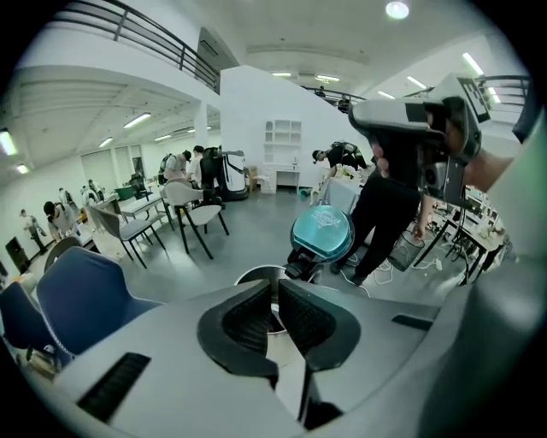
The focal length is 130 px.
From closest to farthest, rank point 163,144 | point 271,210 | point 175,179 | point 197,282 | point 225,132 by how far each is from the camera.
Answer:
point 197,282 < point 175,179 < point 271,210 < point 225,132 < point 163,144

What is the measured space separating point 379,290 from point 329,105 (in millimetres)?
4541

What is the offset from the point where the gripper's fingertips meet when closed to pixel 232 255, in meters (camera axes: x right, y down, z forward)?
(-0.498, 0.402, 1.392)

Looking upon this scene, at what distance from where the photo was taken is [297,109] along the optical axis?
3050mm

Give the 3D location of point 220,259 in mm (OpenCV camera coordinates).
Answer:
(-627, 493, 1426)

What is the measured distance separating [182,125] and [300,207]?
648.6 centimetres

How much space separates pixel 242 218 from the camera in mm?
2322

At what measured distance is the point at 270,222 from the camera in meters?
2.204

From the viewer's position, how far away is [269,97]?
2.911 metres

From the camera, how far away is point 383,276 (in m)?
1.141

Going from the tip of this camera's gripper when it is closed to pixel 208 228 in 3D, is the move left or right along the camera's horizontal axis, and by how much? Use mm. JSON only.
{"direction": "left", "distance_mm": 1055}

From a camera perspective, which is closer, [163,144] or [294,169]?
[294,169]

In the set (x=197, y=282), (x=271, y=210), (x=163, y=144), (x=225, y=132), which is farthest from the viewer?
(x=163, y=144)

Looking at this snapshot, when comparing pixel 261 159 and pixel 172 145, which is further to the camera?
pixel 172 145

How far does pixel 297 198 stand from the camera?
3360mm

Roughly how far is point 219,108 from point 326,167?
3.753 m

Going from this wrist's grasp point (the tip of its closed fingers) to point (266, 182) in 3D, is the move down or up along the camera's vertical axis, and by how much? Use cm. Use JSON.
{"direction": "up", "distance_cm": 108.1}

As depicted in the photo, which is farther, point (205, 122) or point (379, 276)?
point (205, 122)

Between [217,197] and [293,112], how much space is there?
3.169 meters

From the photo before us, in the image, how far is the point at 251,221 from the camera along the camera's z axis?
225.8 cm

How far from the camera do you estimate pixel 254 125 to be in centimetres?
329.4

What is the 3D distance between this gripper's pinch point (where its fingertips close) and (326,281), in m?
1.353

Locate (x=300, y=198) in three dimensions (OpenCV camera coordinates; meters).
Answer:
(0.716, -0.526, 3.363)

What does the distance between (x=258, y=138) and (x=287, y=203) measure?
2.188m

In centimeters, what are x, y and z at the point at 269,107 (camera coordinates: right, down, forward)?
(-10.5, -316.5, 304.7)

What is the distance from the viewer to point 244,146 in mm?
3570

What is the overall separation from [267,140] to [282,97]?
1.389 metres
